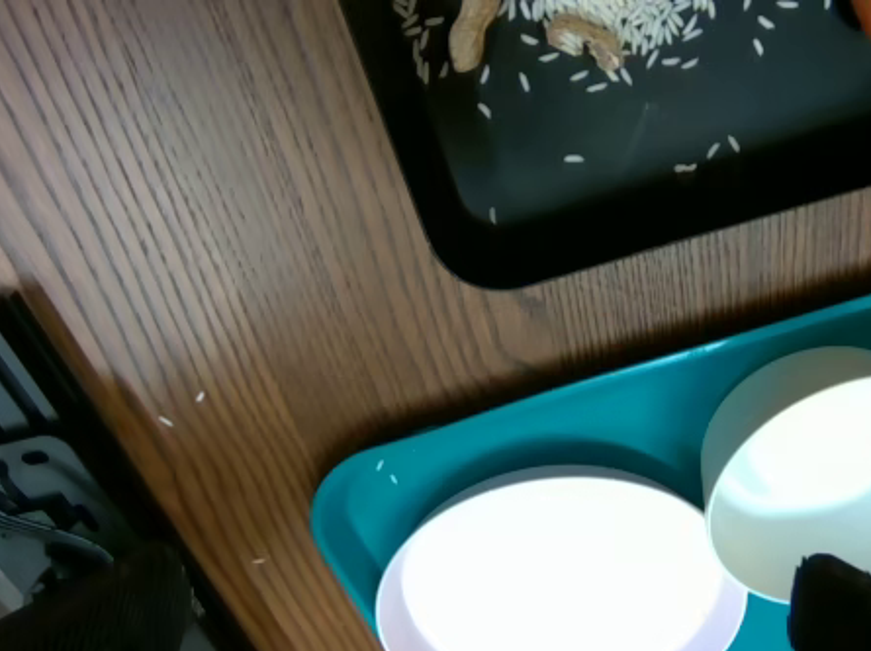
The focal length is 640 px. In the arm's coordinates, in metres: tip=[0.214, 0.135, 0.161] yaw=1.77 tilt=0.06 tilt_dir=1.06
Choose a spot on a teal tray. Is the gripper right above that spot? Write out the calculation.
Teal tray: pixel (621, 421)
Going straight down, the gripper lands at: (472, 251)
Gap right in the image ≈ 0.067 m
Gap up in the image ≈ -0.088 m
Image right, in the arm's axes = (cos(yaw), sin(yaw)) = (cos(1.77), sin(1.77)) = (-0.198, 0.980)
Image up, in the arm's axes = (-sin(yaw), cos(yaw)) = (-0.980, -0.198)
Move = gap right · image right + gap up · image up = 0.067 · (-0.198, 0.980) + (-0.088) · (-0.980, -0.198) = (0.073, 0.083) m
New position = tip + move = (0.214, 0.135) + (0.073, 0.083) = (0.287, 0.218) m
Length of the move = √(0.073² + 0.083²) = 0.111 m
Lined up (within 0.02 m)? 0.111 ≥ 0.02, so no
